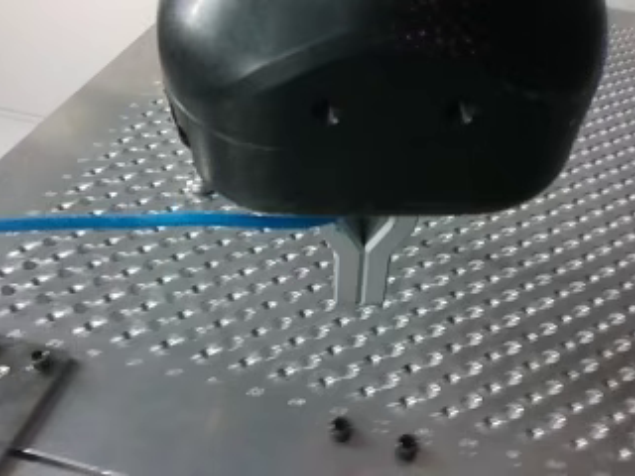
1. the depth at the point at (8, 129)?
162.3 cm.
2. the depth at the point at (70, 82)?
157.6 cm.
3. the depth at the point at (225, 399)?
27.5 cm.
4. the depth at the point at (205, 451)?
25.5 cm.
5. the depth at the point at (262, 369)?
29.0 cm.
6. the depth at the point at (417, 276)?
35.2 cm.
